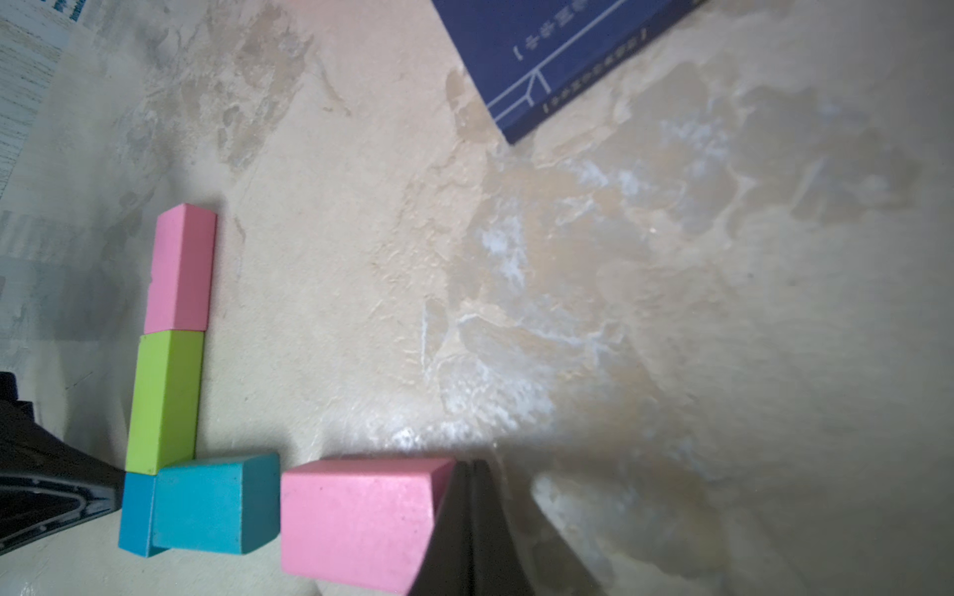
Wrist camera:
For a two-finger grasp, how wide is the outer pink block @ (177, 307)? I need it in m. about 0.030 metres
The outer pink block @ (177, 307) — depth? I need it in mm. about 162 millimetres
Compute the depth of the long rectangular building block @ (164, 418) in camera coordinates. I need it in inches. about 6.0 inches
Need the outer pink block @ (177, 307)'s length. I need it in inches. about 2.4 inches
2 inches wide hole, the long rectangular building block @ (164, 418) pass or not yes
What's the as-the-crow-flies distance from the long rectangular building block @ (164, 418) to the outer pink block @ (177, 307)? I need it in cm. about 4.8 centimetres
